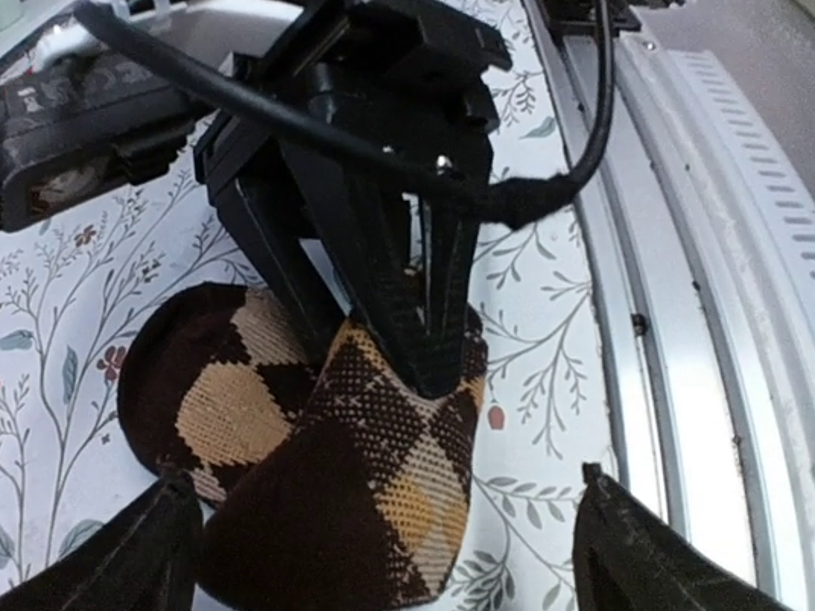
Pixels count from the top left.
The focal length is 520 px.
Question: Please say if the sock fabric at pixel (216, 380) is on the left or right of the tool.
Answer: left

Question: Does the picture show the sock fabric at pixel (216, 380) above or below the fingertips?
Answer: above

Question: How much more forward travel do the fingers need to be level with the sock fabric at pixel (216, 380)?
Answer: 5.3 centimeters

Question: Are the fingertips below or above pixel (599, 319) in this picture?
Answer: below

